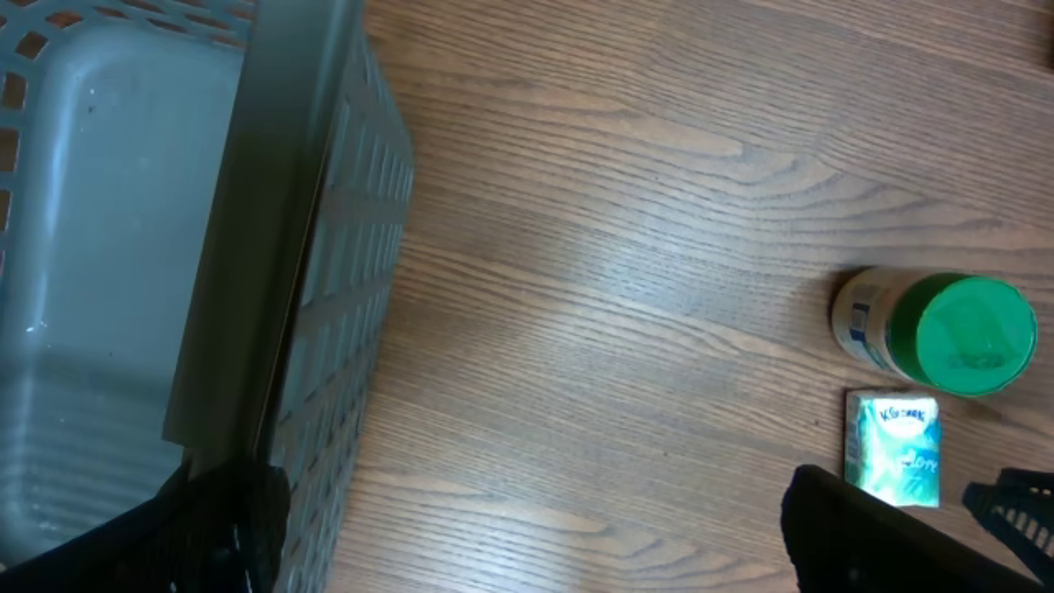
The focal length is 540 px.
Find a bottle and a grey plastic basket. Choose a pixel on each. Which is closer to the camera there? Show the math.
Bottle: at (939, 326), depth ≈ 28.6 cm
Grey plastic basket: at (206, 158), depth ≈ 35.2 cm
Depths: 28.6 < 35.2
Answer: bottle
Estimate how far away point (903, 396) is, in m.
0.356
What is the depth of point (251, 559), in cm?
8.9
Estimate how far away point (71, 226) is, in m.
0.354
